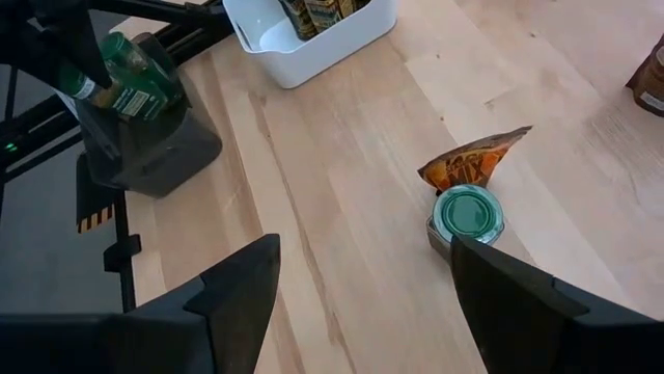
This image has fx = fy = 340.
State how much farther from the camera the spot at (x=392, y=73) is than the spot at (x=501, y=166).
a: 15.3 cm
b: 7.7 cm
b: 7.7 cm
depth of the spot at (x=610, y=81)
a: 3.3 cm
b: 32.9 cm
c: 7.1 cm
d: 15.3 cm
b: 32.9 cm
The spot at (x=503, y=90): more than 75 cm from the lens or not?
a: Yes
b: No
b: No
How far is the spot at (x=247, y=264) from me, looking through this camera?
a: 2.7 cm
b: 13.9 cm
c: 8.0 cm
d: 4.6 cm
c: 8.0 cm
Next, the distance between the spot at (x=247, y=264) and the spot at (x=326, y=131).
a: 10.6 cm
b: 34.0 cm
c: 19.0 cm
d: 60.8 cm
b: 34.0 cm
Report the depth value at the spot at (x=326, y=131).
a: 40.8 cm
b: 177.7 cm
c: 85.2 cm
a: 40.8 cm
Estimate the camera's range to the spot at (x=441, y=275).
a: 31.4 cm
b: 67.8 cm
a: 31.4 cm
